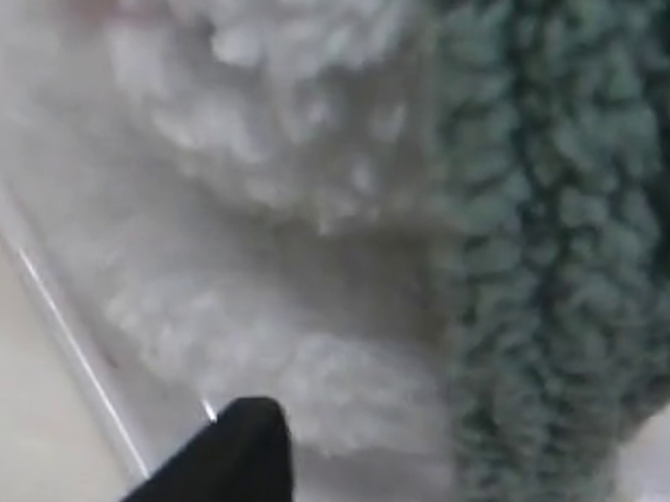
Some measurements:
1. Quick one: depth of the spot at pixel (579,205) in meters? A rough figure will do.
0.09 m
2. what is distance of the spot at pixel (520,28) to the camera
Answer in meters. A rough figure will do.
0.08 m
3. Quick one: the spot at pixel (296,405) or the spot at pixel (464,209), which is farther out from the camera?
The spot at pixel (296,405)
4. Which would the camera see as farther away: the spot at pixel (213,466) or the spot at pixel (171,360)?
The spot at pixel (171,360)
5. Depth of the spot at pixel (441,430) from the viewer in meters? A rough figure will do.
0.16 m
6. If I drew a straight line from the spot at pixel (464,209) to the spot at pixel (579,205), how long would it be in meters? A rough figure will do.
0.01 m
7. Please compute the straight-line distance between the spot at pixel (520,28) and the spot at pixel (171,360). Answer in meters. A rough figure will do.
0.11 m
